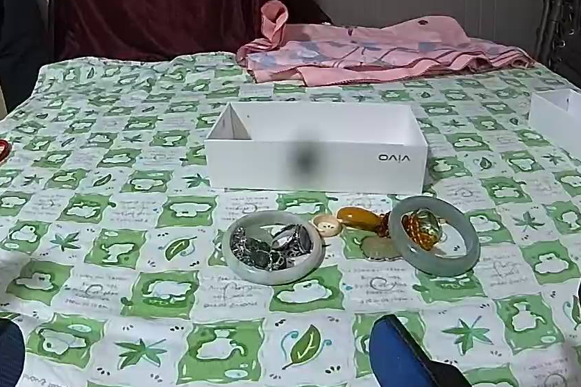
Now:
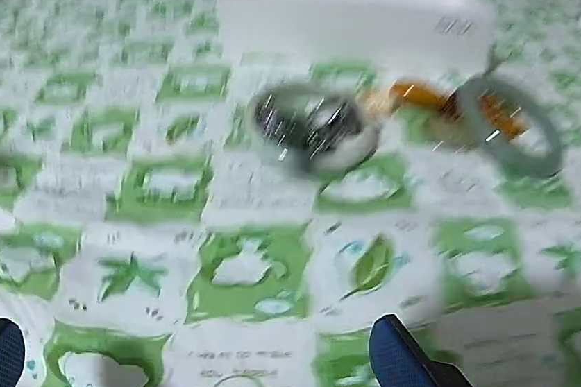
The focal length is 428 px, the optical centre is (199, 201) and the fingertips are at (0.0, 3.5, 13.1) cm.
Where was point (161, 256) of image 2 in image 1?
[161, 341]
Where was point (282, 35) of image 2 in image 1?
[258, 171]
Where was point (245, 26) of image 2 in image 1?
[228, 164]
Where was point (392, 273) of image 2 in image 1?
[320, 351]
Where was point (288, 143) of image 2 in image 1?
[253, 264]
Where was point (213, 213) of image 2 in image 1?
[198, 312]
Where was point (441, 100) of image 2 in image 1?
[377, 221]
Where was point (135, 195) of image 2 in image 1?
[142, 298]
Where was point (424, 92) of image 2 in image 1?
[364, 216]
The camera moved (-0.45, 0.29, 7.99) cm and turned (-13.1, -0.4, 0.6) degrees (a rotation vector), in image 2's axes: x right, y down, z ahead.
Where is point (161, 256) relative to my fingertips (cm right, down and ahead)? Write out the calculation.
Same point in image 1: (161, 341)
Lens distortion: too large to triangulate
Depth ≈ 17.0 cm
Right of the camera = (x − centre x) × depth / focal length = (161 − 199) × 17.0 / 428 = -1.5 cm
Down from the camera = (y − centre y) × depth / focal length = (256 − 201) × 17.0 / 428 = 2.2 cm
From the fingertips = (right, down, depth) − fingertips = (-1.5, 2.2, 17.0) − (0.0, 3.5, 13.1) = (-1.5, -1.3, 3.9) cm
Between the fingers? no
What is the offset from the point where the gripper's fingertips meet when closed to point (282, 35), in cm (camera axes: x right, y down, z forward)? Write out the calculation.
Same point in image 1: (258, 171)
Lens distortion: too large to triangulate
Depth ≈ 25.7 cm
Right of the camera ≈ 5.4 cm
Down from the camera ≈ -10.8 cm
From the fingertips = (right, down, depth) − fingertips = (5.4, -10.8, 25.7) − (0.0, 3.5, 13.1) = (5.4, -14.3, 12.6) cm
Between the fingers? no
